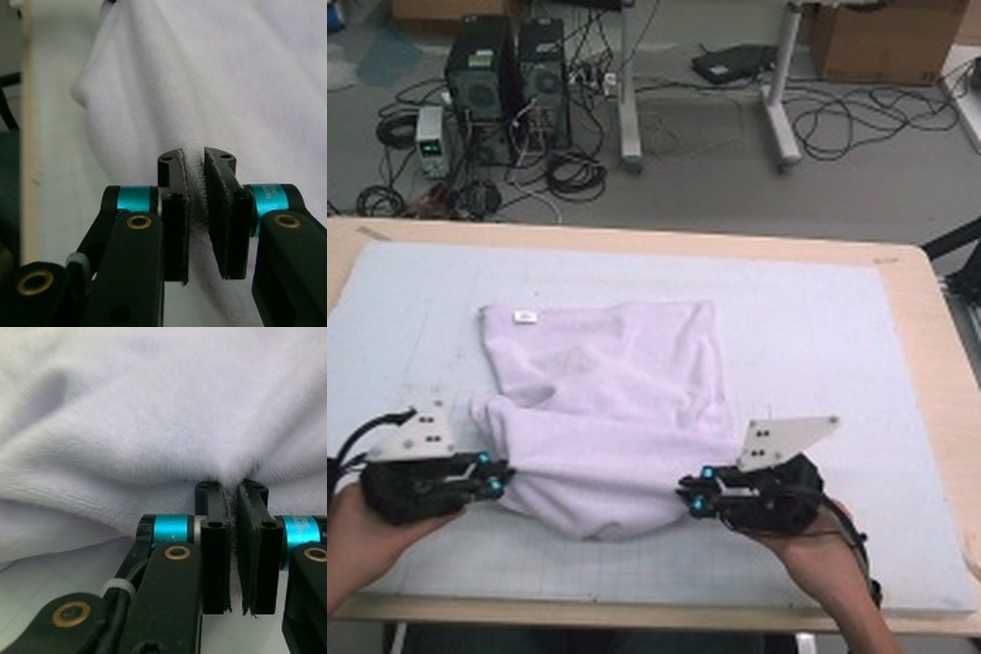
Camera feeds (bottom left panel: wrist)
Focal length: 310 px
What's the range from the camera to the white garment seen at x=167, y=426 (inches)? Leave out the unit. 5
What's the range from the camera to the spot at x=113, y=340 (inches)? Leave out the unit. 7
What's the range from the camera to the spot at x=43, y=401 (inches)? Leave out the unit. 7
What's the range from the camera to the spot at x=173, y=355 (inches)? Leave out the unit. 6
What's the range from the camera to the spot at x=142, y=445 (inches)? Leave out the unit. 4
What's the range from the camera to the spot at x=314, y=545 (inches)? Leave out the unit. 3
